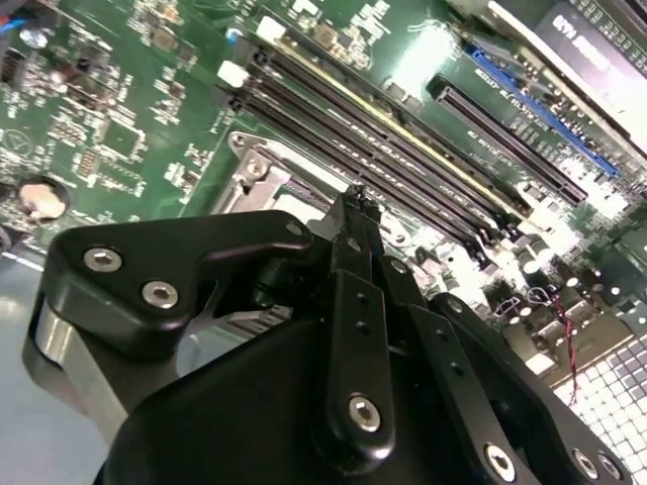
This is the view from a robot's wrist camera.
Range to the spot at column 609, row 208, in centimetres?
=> Estimated at 19.9cm.
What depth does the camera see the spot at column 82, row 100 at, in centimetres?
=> Roughly 15.9cm from the viewpoint.
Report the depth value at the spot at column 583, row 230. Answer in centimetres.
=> Looks like 20.6cm.
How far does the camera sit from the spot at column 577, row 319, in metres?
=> Roughly 0.220m.
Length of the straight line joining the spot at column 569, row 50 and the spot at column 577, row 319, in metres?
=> It comes to 0.174m.
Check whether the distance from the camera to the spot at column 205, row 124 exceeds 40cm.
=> No.
